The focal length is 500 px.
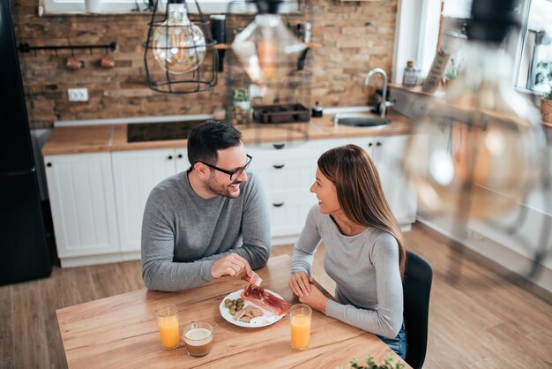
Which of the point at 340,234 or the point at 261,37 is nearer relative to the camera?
the point at 261,37

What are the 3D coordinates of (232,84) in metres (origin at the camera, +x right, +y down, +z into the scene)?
(-0.09, -0.21, 1.05)

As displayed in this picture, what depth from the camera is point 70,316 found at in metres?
1.59

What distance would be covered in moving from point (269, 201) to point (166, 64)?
7.13ft

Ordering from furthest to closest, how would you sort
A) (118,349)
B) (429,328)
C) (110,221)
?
(110,221) > (429,328) > (118,349)

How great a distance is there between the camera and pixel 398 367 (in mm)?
956

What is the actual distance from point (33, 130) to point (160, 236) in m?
2.19

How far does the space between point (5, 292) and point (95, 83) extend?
1.50 meters

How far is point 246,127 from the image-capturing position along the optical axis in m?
1.24

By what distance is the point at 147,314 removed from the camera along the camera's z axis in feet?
5.23

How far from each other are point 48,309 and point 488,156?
9.87 ft

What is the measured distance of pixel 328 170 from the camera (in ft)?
5.50

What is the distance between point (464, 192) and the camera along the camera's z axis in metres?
0.41

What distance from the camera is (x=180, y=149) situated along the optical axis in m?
3.26

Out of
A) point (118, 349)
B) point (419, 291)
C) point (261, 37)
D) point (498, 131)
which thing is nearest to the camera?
point (498, 131)

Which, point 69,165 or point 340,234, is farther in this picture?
point 69,165

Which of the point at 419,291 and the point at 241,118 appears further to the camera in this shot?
the point at 241,118

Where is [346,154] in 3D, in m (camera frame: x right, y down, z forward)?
(0.23, -0.10, 1.66)

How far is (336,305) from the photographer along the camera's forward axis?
1.57m

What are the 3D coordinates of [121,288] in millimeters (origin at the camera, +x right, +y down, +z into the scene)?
(-963, 645, 3133)

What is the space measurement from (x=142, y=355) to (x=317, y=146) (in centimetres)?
229

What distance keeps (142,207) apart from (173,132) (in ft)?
1.79

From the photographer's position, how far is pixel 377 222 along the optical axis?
164 centimetres
